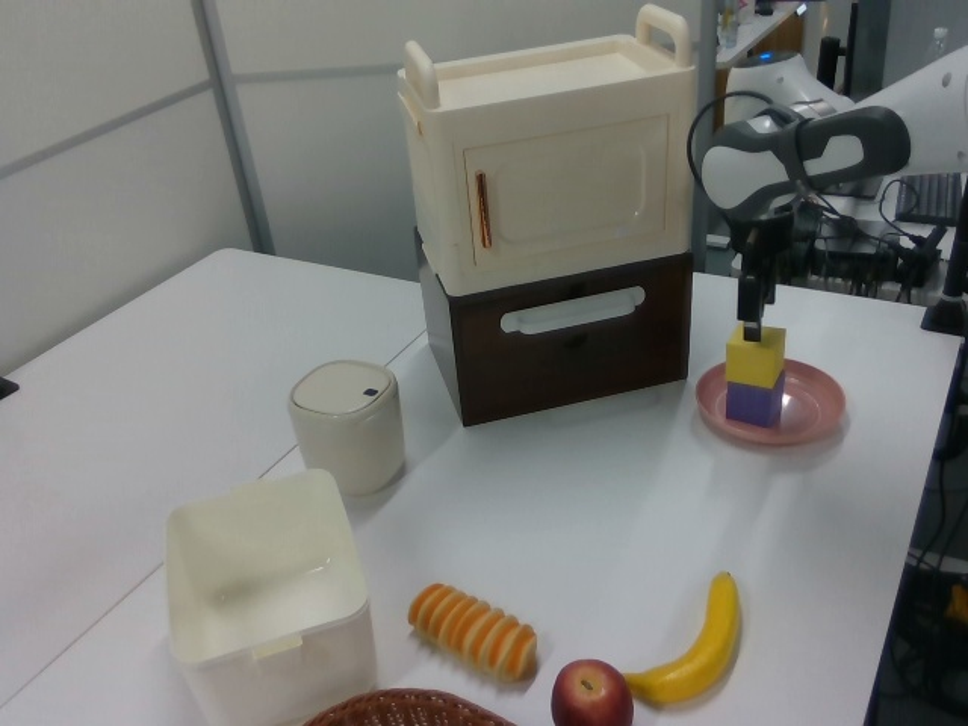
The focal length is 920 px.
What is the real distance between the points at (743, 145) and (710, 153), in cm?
4.5
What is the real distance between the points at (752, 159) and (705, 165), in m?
0.066
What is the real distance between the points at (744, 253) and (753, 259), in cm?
1.3
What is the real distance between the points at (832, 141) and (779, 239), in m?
0.291
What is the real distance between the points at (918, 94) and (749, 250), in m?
0.368
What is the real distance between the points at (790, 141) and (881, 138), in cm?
9.7
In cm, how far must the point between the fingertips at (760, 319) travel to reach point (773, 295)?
4.6
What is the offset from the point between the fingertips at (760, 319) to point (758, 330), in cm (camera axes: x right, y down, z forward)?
-1.6, 1.6, -4.8
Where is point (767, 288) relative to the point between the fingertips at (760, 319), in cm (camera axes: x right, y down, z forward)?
-1.2, -3.6, -7.1
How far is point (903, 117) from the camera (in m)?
0.774
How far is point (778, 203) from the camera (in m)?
0.963
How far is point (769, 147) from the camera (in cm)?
89.2
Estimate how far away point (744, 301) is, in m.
1.125
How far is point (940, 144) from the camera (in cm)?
76.4
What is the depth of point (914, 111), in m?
0.768
